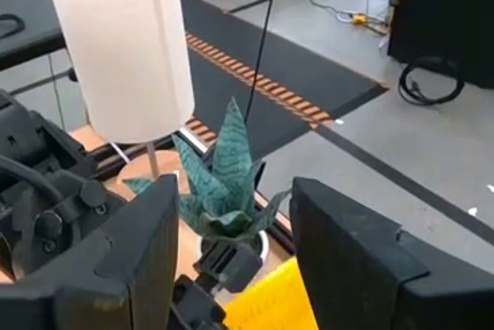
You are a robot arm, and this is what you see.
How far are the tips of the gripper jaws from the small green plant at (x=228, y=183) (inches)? 17 inches
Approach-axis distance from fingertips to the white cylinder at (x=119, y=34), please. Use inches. 16 inches
